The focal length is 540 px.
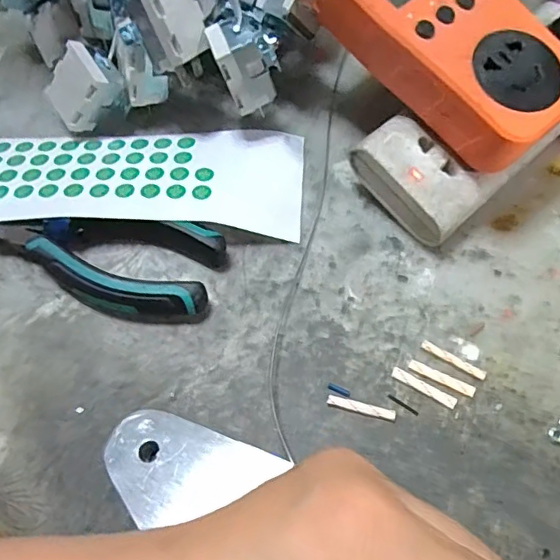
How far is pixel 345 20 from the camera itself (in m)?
0.253

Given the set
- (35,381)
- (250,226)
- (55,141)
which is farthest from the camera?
(55,141)

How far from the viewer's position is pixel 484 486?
8.79 inches

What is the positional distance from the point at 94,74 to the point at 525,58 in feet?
0.684

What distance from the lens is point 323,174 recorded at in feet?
0.974

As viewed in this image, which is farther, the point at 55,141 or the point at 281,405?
the point at 55,141

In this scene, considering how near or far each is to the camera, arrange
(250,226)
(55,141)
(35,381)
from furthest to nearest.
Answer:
(55,141), (250,226), (35,381)

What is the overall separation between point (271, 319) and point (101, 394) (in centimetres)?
8.5

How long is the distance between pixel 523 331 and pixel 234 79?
18.5 centimetres

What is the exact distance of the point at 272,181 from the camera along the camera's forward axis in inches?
11.38

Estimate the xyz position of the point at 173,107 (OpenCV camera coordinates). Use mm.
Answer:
(-63, -101, 318)

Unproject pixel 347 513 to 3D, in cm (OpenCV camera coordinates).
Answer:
(1.6, 5.5, 12.6)

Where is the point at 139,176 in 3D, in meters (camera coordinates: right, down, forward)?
(-0.073, -0.054, 0.281)

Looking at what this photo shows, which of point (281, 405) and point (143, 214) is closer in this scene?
point (281, 405)

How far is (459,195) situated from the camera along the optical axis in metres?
0.257

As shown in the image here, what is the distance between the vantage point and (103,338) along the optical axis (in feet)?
0.843

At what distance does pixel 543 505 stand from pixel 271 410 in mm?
117

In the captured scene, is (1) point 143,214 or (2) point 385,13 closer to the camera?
(2) point 385,13

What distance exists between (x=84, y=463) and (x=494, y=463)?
0.570 feet

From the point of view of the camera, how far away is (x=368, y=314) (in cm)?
26.0

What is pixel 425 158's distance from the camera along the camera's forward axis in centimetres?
26.2

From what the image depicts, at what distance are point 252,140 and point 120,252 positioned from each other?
0.094 metres

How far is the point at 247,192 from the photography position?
0.282 meters
